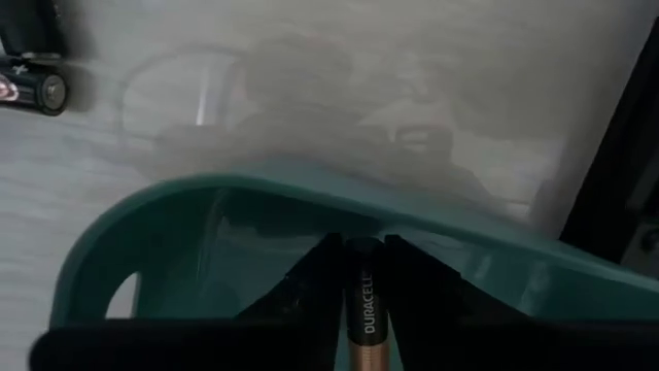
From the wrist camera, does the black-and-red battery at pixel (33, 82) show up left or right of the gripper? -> Left
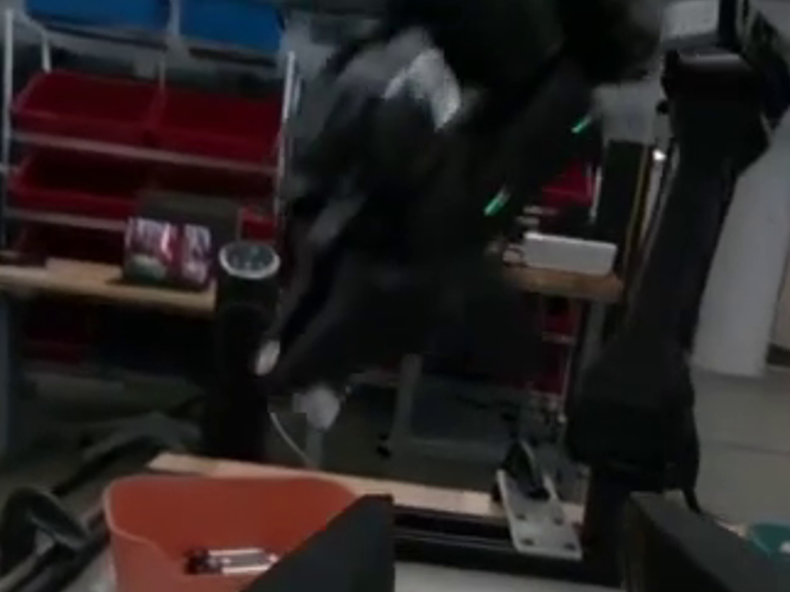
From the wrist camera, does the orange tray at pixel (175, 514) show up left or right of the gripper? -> Left
